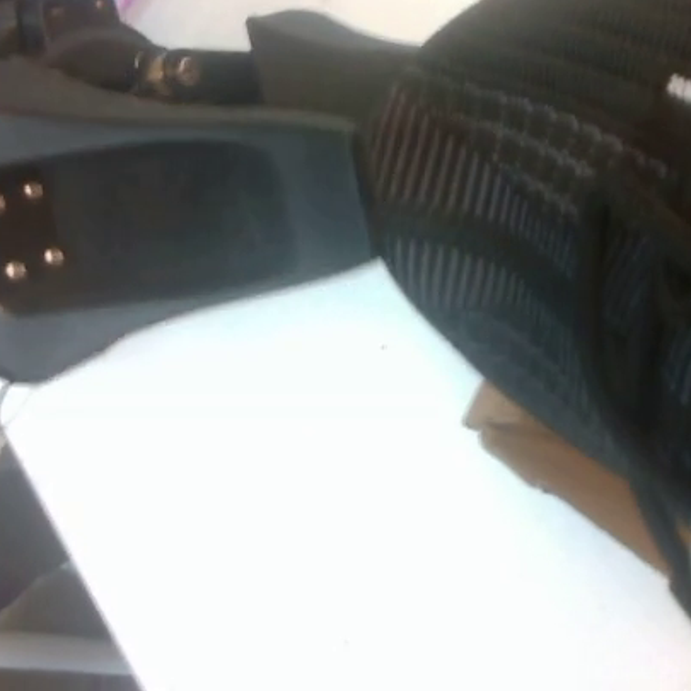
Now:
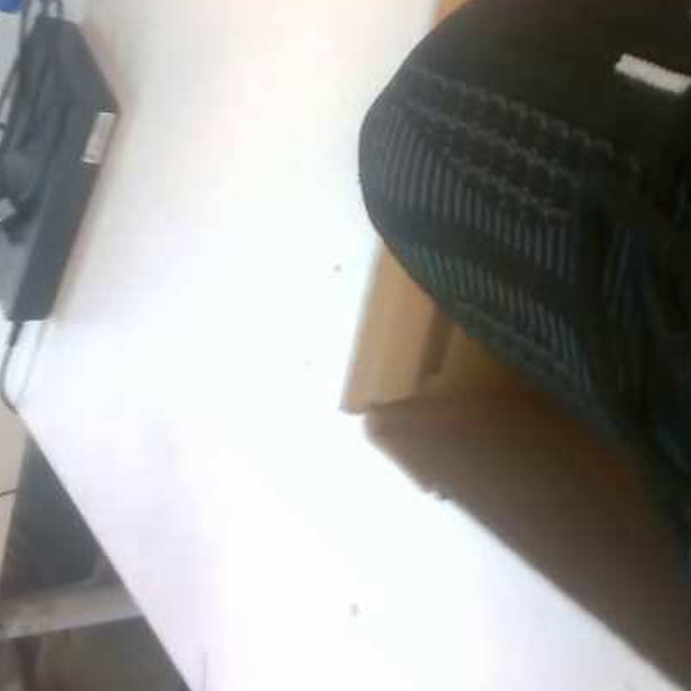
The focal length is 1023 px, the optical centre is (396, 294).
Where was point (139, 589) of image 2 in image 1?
[110, 609]
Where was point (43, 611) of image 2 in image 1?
out of view
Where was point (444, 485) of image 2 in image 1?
[547, 481]
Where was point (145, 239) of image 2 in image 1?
hidden
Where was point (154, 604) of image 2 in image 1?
[125, 624]
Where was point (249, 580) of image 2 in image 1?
[237, 606]
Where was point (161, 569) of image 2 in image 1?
[140, 591]
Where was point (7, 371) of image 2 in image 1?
[3, 401]
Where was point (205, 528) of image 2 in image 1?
[198, 555]
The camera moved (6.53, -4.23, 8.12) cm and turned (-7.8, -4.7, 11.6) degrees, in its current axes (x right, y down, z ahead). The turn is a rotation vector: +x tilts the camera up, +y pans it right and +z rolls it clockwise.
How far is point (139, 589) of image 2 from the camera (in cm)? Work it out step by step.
Match in image 1: (110, 609)
Lens distortion: small
Corrected for the turn = (110, 609) rotated by (7.8, 4.7, -11.6) degrees = (258, 498)
Disparity in x = 258 - 139 = 119 px
Pixels from centre = 258 - 396 = -138 px
Depth = (focal length * move right - pixels from centre * move ahead) / disparity = (1023 * 6.53 - (-138) * 8.12) / 119 = (6680.19 - (-1120.56)) / 119 = 7800.75 / 119 = 65.6 cm
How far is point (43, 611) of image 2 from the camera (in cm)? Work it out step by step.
Match in image 1: out of view, so can't triangulate
Estimated depth ≈ 109.8 cm
